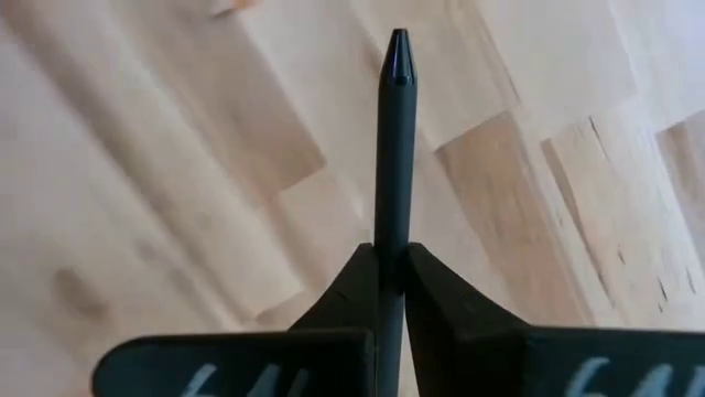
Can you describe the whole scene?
A dark, slim pen-like object is held upright in the image between two black gripper fingers. Behind it is a light wooden surface made of joined strips with varied grain. The fingers have pale markings on them near the bottom edge.
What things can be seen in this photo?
A dark pen-like object, black gripper fingers, a wooden surface
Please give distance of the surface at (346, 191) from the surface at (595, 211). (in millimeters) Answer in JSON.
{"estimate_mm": 122}
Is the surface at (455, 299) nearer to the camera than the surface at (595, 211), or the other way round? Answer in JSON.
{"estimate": "surface at (455, 299)"}
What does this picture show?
It shows a black gripper holding a dark pen-like object over a light wooden surface.
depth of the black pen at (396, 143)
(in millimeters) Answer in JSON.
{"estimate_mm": 84}
